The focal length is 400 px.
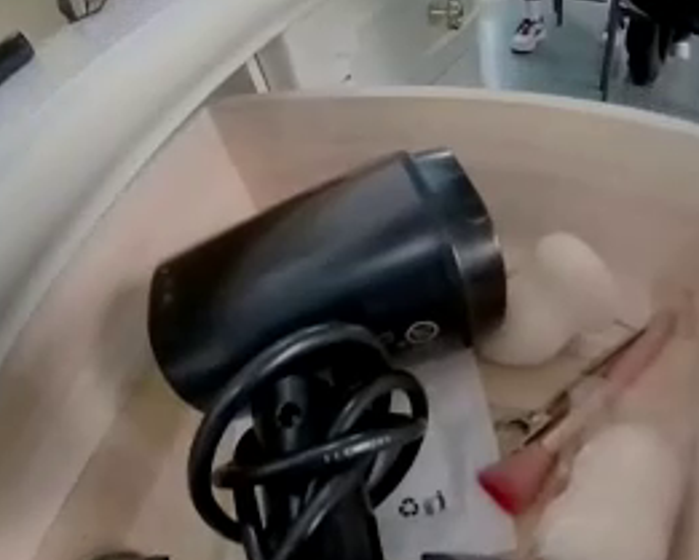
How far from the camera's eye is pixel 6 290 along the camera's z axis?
7.9 centimetres

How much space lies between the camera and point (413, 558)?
0.411 ft

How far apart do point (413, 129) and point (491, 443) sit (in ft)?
0.445

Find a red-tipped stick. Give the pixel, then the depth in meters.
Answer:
(571, 419), 0.136 meters

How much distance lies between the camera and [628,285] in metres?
0.173

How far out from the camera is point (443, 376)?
17.1 cm

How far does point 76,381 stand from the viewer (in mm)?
160

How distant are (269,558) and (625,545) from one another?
4.29 inches

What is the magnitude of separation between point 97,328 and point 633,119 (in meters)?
0.240

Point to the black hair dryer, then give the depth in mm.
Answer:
[330, 309], 123 mm

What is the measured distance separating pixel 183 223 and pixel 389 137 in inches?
4.39

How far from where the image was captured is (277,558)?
0.088 meters

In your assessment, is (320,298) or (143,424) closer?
(320,298)

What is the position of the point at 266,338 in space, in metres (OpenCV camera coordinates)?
(-0.026, 0.018, 0.122)

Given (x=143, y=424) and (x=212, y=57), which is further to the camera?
(x=143, y=424)

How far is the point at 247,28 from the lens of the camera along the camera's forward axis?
15.2cm

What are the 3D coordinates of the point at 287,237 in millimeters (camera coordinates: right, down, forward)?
(-19, -14, 129)

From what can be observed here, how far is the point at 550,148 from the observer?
15.9cm

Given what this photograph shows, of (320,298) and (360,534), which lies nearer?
(360,534)
